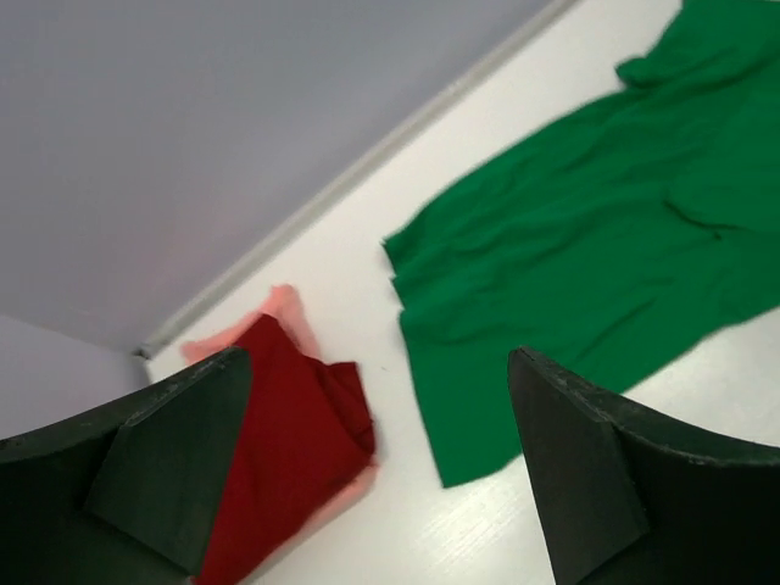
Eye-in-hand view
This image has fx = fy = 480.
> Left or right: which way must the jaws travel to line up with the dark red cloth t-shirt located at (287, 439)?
Left.
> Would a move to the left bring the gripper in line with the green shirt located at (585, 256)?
No.
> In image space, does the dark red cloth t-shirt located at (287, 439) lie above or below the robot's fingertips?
Below.
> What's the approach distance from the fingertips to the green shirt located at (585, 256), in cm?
28.1 cm.
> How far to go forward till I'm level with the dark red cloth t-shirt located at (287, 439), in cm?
11.9 cm.
